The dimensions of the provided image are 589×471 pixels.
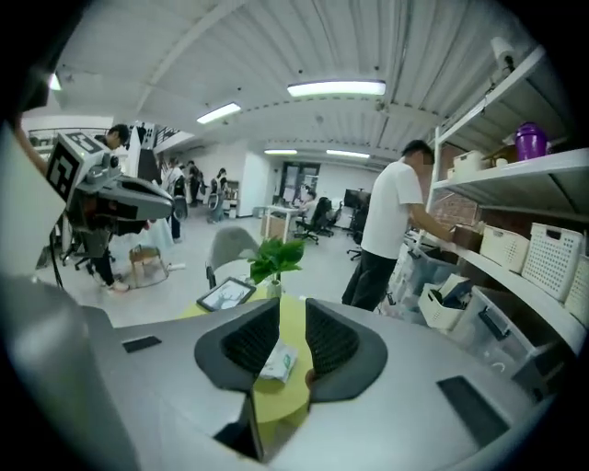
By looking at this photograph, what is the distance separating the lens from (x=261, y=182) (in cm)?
502.9

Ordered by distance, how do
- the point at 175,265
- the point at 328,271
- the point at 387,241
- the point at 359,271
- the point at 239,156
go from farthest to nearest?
the point at 239,156, the point at 328,271, the point at 175,265, the point at 359,271, the point at 387,241

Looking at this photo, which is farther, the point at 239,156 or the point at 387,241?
the point at 239,156

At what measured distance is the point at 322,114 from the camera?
2364mm

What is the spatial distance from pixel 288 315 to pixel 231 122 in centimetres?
441.4

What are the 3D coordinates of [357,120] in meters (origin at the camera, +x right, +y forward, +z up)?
(1.319, 2.305, 2.322)

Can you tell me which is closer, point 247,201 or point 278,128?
point 278,128

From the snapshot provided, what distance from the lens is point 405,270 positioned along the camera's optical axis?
1.004 m

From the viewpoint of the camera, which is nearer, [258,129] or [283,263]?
[283,263]

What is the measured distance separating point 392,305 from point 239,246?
135.0 cm

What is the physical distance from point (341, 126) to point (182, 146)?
5.971m

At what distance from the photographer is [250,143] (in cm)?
402.1

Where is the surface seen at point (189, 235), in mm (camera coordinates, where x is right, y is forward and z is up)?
(-2297, 2596, -78)

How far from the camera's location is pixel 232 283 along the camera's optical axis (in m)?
0.584

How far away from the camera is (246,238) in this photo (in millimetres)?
1080

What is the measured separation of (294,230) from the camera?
3.644 meters

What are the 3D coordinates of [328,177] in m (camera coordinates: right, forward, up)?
(1.287, 5.058, 2.098)

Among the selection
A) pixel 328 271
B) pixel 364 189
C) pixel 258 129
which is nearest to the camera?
pixel 328 271

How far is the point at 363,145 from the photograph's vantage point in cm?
341.0

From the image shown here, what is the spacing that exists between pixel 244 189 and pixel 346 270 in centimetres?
398.6

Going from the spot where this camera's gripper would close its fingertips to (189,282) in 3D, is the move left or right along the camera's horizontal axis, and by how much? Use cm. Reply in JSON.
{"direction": "left", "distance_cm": 124.6}

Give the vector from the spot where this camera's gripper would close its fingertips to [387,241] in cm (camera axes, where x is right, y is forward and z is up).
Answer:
(60.2, 68.0, -1.1)

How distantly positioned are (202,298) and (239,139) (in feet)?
16.670

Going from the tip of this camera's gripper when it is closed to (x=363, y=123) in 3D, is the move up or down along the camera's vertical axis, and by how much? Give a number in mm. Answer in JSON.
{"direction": "up", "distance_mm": 2359}

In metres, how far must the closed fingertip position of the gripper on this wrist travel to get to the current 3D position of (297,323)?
0.453

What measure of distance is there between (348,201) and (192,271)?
5136mm

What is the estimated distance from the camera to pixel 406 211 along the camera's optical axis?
714 mm
